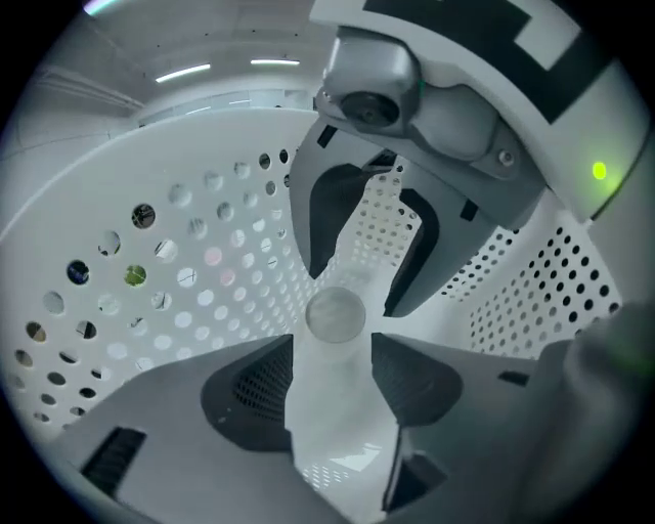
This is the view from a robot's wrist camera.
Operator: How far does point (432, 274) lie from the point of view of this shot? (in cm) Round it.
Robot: approximately 9cm
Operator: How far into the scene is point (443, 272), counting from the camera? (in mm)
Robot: approximately 92mm
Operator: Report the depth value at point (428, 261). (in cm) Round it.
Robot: approximately 9cm
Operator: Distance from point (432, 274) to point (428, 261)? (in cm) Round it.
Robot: approximately 1cm
